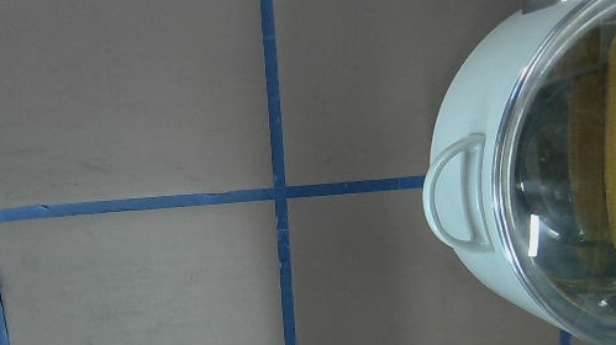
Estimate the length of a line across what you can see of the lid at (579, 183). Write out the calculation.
Physical size ≈ 19.7 cm
Endpoints: (579, 4), (579, 335)
Apparent size = 335 − 4 = 331 px
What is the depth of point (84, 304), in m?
0.474
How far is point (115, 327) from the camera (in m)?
0.478
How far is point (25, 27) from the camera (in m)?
0.432
